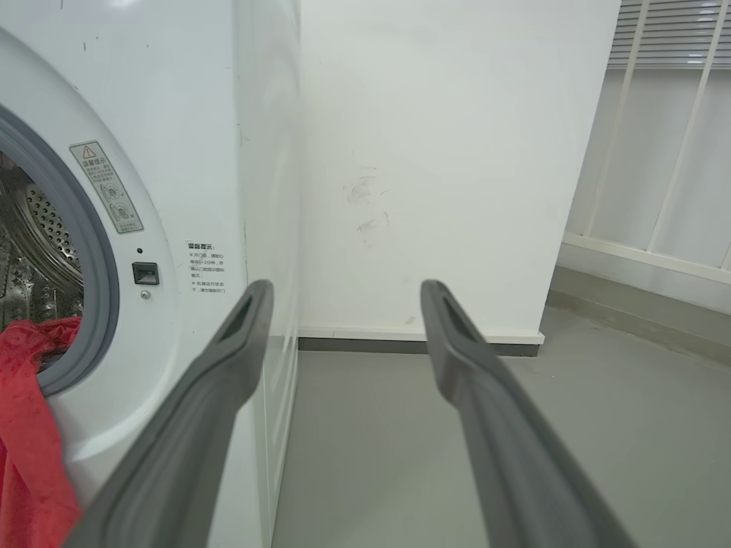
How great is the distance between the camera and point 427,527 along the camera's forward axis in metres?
0.636

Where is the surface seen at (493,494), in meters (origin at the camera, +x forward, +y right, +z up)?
(0.068, 0.023, -0.039)

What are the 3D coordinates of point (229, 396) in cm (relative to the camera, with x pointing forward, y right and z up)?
(7.8, -2.9, -2.6)

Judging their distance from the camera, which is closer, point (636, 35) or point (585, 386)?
point (585, 386)

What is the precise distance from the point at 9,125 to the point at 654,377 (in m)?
1.439

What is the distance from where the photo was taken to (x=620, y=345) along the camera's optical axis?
125.1cm

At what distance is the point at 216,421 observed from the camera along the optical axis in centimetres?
7.1

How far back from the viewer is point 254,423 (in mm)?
405

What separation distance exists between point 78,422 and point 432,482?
1.963 ft

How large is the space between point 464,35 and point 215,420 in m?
0.958

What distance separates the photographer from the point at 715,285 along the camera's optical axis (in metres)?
1.380

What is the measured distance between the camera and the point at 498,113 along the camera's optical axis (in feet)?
2.895

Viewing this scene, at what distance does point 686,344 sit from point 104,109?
1645 mm

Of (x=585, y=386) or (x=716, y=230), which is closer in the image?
(x=585, y=386)

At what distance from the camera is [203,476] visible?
0.064 m

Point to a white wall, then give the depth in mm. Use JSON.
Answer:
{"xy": [435, 151], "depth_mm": 908}

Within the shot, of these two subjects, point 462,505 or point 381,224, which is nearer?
point 462,505

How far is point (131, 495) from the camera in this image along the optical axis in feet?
0.179
